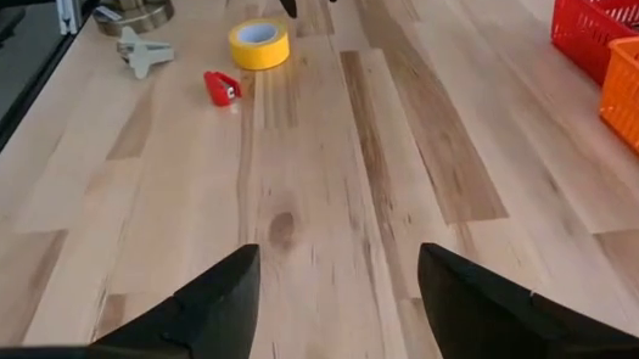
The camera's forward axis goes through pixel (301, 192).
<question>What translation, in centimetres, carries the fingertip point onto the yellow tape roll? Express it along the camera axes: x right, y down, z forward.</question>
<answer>-6.4, -18.1, 31.3</answer>
